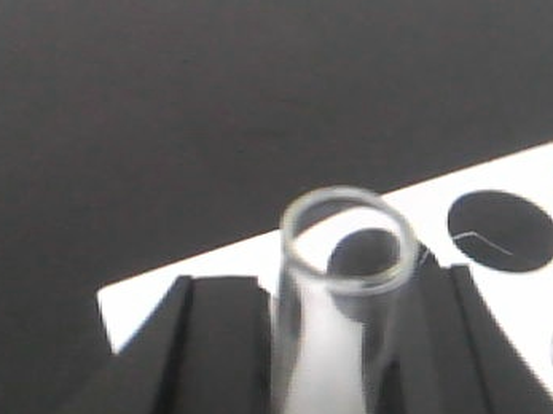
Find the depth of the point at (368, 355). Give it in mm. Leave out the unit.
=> 93
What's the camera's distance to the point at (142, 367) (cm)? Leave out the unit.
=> 9.0
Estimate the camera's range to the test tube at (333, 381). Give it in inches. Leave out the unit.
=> 3.8
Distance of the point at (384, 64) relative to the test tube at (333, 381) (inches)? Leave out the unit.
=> 11.1
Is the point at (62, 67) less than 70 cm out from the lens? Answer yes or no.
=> Yes
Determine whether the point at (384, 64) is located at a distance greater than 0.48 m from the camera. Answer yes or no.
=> No
